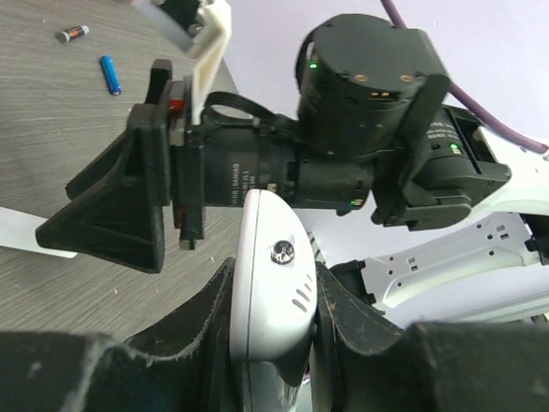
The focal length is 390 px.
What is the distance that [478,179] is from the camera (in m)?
0.241

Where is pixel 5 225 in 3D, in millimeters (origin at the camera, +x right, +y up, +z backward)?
(-179, -13, -258)

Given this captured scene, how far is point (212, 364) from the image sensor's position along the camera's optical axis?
0.245 ft

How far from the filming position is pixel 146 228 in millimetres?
223

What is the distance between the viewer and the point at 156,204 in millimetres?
207

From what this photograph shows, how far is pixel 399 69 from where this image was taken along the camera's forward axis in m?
0.176

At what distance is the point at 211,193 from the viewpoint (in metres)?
0.230

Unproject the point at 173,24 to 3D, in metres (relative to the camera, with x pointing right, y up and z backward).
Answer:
(-0.046, 0.083, -0.179)

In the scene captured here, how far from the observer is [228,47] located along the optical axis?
78.5 centimetres

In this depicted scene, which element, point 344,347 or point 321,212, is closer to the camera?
point 344,347

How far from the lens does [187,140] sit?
0.645ft

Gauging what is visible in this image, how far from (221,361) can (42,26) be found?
0.396 metres

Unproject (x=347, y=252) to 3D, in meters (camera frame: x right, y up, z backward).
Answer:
(0.160, -0.103, -0.844)

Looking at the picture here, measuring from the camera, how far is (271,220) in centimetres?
10.1

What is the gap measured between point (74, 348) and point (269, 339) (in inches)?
2.21

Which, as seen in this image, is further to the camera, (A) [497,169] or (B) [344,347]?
(A) [497,169]

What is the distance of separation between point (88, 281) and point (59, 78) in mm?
189

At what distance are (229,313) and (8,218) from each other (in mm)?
238

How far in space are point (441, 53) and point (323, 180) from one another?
1.976ft

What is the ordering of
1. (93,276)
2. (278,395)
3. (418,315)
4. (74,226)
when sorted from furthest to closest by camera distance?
(418,315), (93,276), (74,226), (278,395)

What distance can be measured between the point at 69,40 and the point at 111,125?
0.086 m

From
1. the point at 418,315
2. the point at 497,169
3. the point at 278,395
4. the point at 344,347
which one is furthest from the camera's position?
the point at 418,315
